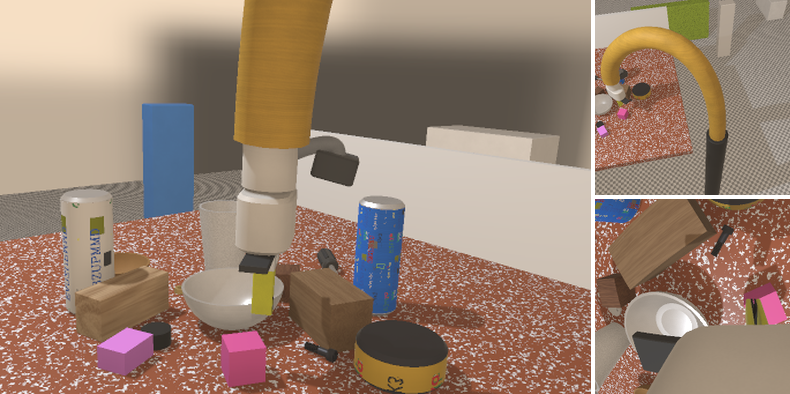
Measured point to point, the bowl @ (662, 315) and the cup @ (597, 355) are 11 cm apart.
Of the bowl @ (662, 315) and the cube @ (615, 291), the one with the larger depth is the bowl.
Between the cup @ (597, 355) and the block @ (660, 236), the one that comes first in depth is the block.
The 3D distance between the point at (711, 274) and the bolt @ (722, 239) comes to 4 cm.
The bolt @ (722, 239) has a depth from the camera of 16 cm.
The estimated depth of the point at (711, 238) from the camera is 17 cm.
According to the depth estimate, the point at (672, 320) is 22 cm from the camera.
